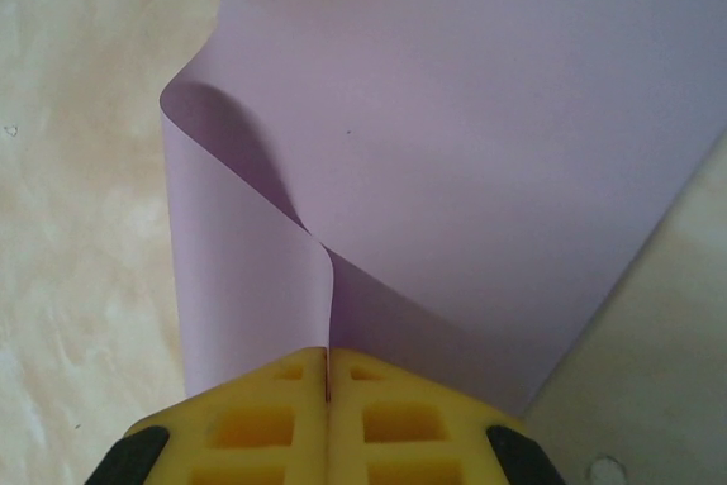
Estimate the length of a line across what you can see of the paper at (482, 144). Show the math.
Actual size ≈ 10.5 cm
Endpoints: (166, 144), (712, 144)
Size in the image = 712 − 166 = 546 px
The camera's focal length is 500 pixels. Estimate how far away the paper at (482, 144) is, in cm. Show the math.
Depth = focal length × actual size ÷ size in the image = 500 × 10.5 ÷ 546 = 9.6 cm
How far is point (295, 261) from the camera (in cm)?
10.1
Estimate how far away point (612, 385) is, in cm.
7.4
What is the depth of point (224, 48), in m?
0.118
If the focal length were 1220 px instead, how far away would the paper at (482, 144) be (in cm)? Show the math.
Depth = focal length × actual size ÷ size in the image = 1220 × 10.5 ÷ 546 = 23.5 cm
